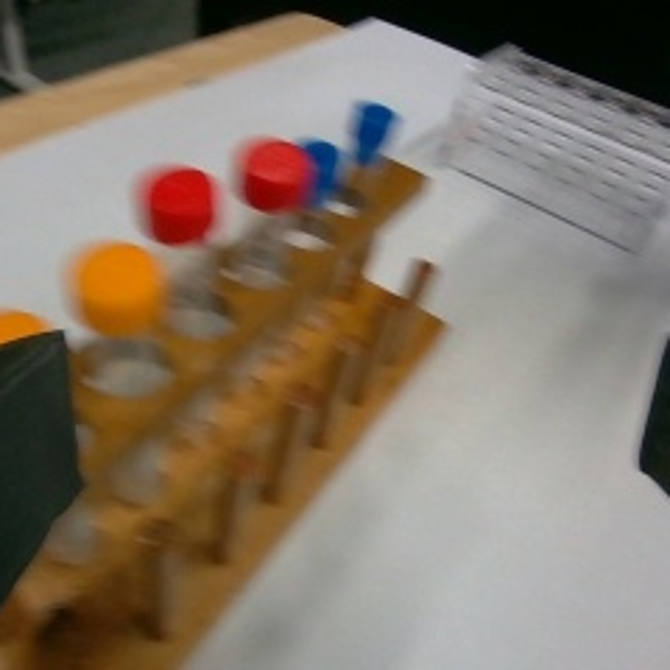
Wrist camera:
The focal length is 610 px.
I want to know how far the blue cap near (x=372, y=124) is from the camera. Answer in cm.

22.0 centimetres

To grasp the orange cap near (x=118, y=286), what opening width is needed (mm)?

19 millimetres

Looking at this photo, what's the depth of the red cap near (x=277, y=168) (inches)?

6.5 inches

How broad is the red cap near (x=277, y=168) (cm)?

1.9 centimetres

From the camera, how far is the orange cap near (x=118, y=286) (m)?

0.136 metres

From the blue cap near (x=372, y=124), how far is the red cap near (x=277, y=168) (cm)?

7.0 centimetres

